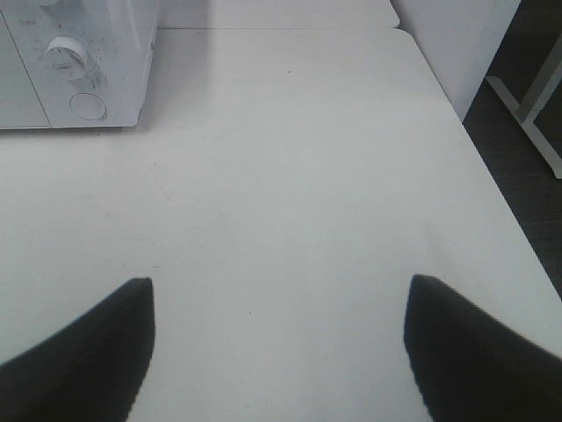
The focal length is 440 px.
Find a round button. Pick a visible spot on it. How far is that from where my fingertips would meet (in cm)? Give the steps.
Where the fingertips would meet: pixel (281, 308), depth ≈ 12.0 cm
Round button: pixel (89, 105), depth ≈ 47.3 cm
Ahead = object depth − fingertip depth = 47.3 − 12.0 = 35.3 cm
Right of the fingertips ≈ -20.5 cm
Down from the fingertips ≈ -12.5 cm
Total distance = √(ahead² + right² + down²) = √(35.3² + (-20.5)² + (-12.5)²) = 42.7 cm
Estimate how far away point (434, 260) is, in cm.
42.2
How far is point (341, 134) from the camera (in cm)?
53.7
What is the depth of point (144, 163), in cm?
48.8
